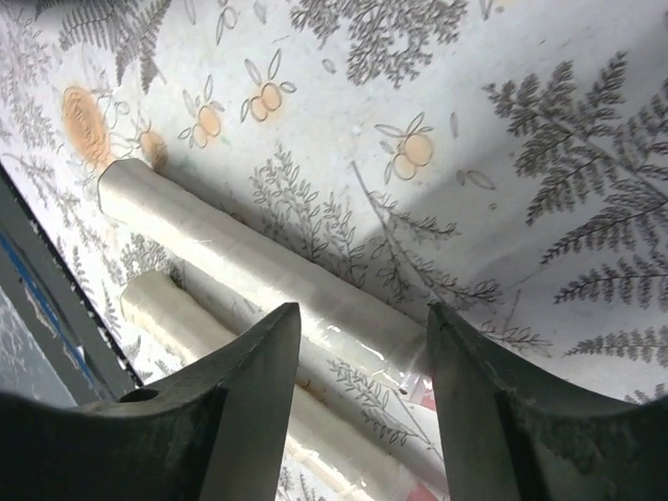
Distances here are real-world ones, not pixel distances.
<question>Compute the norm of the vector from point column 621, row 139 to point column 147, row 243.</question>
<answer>That's roughly 22.6cm.</answer>
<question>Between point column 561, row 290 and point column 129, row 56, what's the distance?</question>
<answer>About 20.0cm apart.</answer>
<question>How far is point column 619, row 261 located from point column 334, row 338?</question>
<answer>The distance is about 9.4cm.</answer>
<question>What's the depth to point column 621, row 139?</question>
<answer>Roughly 10.8cm from the viewpoint.</answer>
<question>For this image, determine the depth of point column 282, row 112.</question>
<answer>Point column 282, row 112 sits about 16.7cm away.</answer>
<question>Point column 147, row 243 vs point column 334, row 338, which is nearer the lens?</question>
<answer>Point column 334, row 338 is closest.</answer>
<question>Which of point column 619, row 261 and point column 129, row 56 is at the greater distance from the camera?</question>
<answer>Point column 129, row 56 is the farther one.</answer>
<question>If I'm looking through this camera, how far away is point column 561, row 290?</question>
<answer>It's roughly 12.9cm from the lens.</answer>
